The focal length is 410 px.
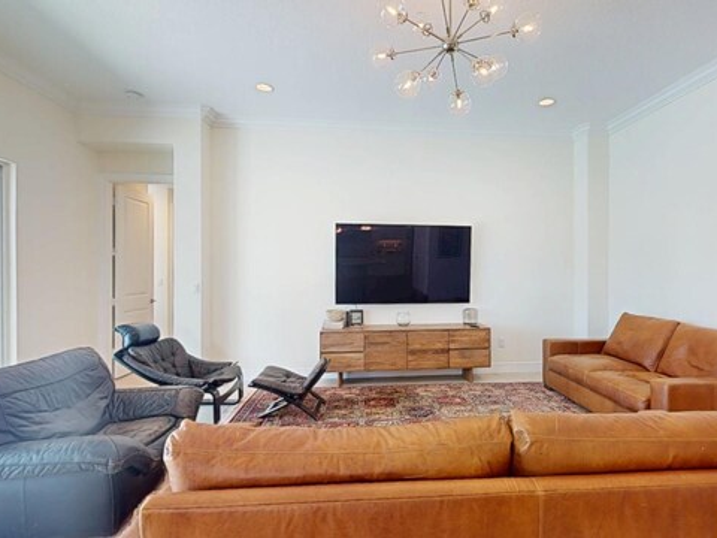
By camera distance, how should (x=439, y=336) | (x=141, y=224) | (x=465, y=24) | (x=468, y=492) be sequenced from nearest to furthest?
(x=468, y=492) < (x=465, y=24) < (x=439, y=336) < (x=141, y=224)

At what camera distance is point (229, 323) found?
4.73m

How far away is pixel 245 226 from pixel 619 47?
3.88 metres

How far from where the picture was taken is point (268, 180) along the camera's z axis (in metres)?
4.70

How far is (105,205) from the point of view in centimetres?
479

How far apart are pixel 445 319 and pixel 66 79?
172 inches

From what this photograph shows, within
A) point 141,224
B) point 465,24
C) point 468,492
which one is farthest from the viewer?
point 141,224

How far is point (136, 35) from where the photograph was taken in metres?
3.05

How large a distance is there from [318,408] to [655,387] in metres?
2.60

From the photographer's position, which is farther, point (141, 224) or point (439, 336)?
point (141, 224)

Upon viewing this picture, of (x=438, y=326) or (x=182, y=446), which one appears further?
(x=438, y=326)

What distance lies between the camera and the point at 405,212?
4739mm

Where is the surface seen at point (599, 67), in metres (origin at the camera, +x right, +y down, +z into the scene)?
(2.01, -1.67, 3.18)

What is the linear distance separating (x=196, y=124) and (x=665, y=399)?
4.74 meters

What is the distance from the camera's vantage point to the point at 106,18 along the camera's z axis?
286cm

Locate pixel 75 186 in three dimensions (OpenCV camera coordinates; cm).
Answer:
(-285, -84, 445)

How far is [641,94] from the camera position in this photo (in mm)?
3650

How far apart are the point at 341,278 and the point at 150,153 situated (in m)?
2.56

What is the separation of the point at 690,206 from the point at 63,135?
5999mm

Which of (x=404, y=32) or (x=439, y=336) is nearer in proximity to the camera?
(x=404, y=32)

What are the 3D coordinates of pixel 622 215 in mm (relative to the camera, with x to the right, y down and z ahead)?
(3020, -606, 4338)

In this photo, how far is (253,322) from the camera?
4729 millimetres

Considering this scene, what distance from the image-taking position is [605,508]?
99 centimetres
